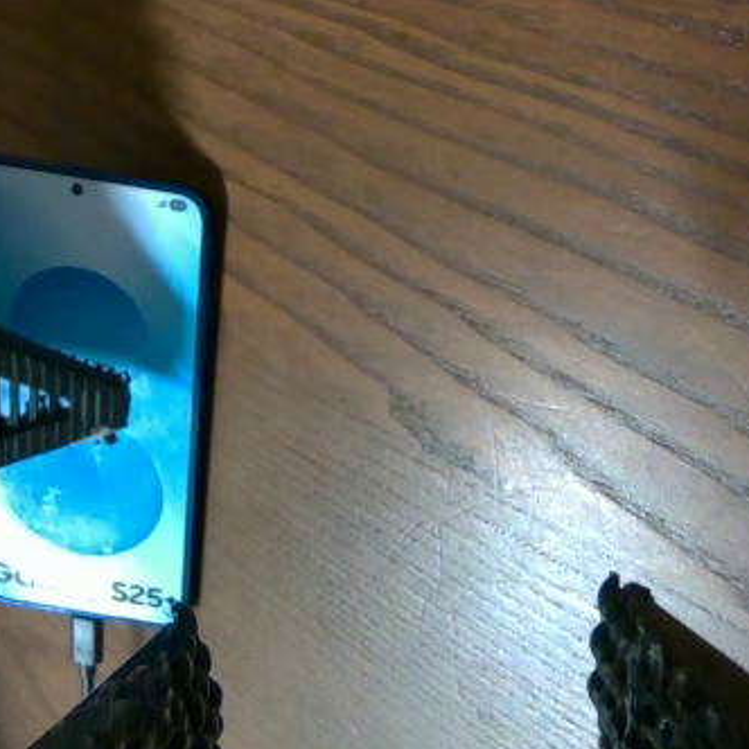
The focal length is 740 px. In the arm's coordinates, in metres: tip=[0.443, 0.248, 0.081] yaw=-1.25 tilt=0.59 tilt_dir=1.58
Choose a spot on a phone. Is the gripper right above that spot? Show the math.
Phone: pixel (86, 258)
Where the gripper would land: (590, 472)
Error right in the image ≈ -0.141 m
Error up in the image ≈ 0.043 m
Image right, in the arm's axes = (cos(yaw), sin(yaw)) = (cos(-1.25), sin(-1.25)) = (0.315, -0.949)
Image up, in the arm's axes = (-sin(yaw), cos(yaw)) = (0.949, 0.315)
Move = error right · image right + error up · image up = -0.141 · (0.315, -0.949) + 0.043 · (0.949, 0.315) = (-0.004, 0.147) m
Target = tip + move = (0.443, 0.248) + (-0.004, 0.147) = (0.439, 0.395) m
Distance to move = √((-0.004)² + 0.147²) = 0.147 m
Lined up (within 0.02 m)? 0.147 ≥ 0.02, so no
